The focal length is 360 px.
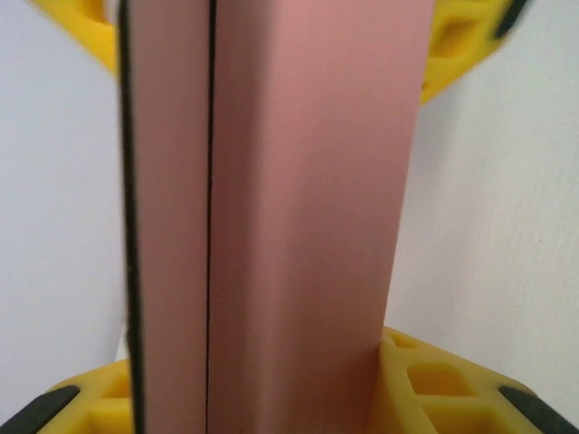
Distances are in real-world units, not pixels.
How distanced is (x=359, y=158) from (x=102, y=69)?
0.580m

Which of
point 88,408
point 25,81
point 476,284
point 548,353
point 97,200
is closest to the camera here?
point 88,408

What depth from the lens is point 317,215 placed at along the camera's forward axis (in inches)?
2.47

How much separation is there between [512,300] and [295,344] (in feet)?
0.531

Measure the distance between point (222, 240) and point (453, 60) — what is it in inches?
2.95

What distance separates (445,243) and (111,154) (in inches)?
20.14

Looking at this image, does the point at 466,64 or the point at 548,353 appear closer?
the point at 466,64

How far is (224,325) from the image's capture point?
0.067 m

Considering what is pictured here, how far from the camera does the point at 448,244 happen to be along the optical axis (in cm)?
20.9

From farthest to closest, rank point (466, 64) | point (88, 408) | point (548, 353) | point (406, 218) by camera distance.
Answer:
point (406, 218) → point (548, 353) → point (466, 64) → point (88, 408)

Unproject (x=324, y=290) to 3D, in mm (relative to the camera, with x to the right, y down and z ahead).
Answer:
(7, 14, 66)

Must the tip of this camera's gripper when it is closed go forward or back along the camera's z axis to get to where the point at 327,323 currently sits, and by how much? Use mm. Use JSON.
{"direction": "back", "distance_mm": 25}

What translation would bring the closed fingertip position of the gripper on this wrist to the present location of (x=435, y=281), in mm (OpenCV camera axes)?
(87, 4, 118)

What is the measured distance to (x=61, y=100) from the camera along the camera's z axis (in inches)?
19.36

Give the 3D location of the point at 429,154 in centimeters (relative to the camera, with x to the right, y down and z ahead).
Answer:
(9.3, -4.1, 22.9)

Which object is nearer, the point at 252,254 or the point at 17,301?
the point at 252,254

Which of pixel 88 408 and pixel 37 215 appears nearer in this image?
pixel 88 408

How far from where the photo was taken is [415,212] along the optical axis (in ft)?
0.749

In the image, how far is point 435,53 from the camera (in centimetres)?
9.1

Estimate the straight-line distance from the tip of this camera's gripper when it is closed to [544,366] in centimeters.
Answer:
14.4

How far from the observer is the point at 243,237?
6.2 cm

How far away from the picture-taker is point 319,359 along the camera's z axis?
0.069m

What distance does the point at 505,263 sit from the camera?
185 mm

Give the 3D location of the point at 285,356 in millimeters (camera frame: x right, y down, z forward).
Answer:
(0, 26, 66)

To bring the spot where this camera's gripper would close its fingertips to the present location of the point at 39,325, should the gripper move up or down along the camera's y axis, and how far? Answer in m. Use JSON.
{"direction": "down", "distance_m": 0.125}

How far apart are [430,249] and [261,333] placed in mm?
178

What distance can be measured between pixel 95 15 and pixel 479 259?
0.202 metres
